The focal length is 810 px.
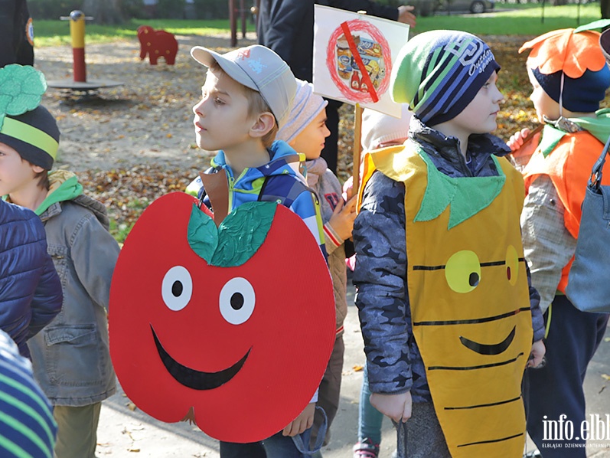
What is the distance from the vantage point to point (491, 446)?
265 centimetres

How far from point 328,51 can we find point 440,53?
957 mm

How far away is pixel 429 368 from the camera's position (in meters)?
2.57

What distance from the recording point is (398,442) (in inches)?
105

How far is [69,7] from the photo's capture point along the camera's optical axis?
112 ft

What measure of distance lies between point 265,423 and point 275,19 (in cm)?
360

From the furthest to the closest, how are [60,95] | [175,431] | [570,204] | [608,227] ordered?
[60,95]
[175,431]
[570,204]
[608,227]

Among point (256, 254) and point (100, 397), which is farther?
point (100, 397)

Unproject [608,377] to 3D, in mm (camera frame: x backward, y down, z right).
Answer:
(-4521, 836, 1712)

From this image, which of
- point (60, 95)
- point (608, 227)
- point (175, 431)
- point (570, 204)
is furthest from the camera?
point (60, 95)

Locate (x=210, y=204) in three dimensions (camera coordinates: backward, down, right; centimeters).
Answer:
(-267, -8, -31)

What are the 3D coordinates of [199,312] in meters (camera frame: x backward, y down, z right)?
(-2.51, 0.26, -0.33)

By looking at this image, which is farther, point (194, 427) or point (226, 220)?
point (194, 427)

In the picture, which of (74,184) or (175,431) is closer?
(74,184)

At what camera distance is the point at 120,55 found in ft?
71.3

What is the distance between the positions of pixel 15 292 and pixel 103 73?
54.3 feet

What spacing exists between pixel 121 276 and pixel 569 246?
1.77 m

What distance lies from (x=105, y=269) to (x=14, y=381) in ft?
6.74

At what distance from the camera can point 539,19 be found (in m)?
36.1

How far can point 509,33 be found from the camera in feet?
92.1

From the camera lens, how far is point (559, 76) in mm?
3409

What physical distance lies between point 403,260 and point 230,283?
1.80ft

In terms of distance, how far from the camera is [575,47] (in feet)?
10.9
